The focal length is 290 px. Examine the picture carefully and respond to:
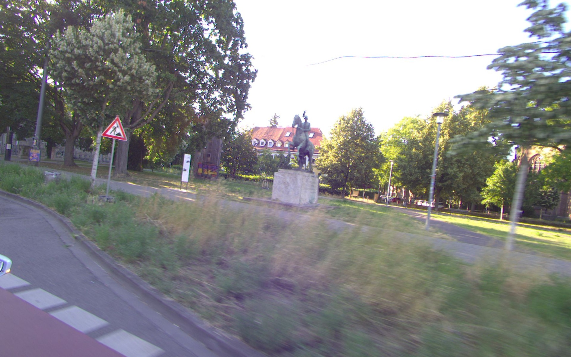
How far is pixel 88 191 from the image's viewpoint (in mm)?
10798

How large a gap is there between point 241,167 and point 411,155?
32.2m

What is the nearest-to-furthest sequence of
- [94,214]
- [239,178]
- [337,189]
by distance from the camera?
[94,214], [337,189], [239,178]

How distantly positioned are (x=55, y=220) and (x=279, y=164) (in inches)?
1551

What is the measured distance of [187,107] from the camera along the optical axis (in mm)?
24065

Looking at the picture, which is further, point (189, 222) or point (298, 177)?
point (298, 177)

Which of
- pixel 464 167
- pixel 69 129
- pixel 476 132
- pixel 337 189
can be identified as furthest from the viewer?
pixel 337 189

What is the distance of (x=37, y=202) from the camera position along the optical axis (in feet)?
28.1

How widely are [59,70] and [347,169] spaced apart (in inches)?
1391

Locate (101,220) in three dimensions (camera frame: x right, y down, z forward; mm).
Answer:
(-4181, 736, 6615)

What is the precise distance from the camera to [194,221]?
6.24m

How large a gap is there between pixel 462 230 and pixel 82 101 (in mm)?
18113

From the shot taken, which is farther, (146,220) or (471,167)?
(471,167)

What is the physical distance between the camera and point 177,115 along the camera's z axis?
2255cm

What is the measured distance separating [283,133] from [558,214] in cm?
5682

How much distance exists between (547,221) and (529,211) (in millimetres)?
17232

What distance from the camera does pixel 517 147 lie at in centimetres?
570

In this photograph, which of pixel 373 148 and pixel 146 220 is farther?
pixel 373 148

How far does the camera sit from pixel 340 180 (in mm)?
39408

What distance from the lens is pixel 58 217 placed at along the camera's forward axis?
6976mm

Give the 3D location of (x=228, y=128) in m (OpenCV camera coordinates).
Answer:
(-4.53, -4.32, 22.75)

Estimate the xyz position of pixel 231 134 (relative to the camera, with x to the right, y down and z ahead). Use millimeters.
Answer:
(-4979, -4509, 26463)

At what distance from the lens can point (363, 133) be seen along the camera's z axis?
3906 cm
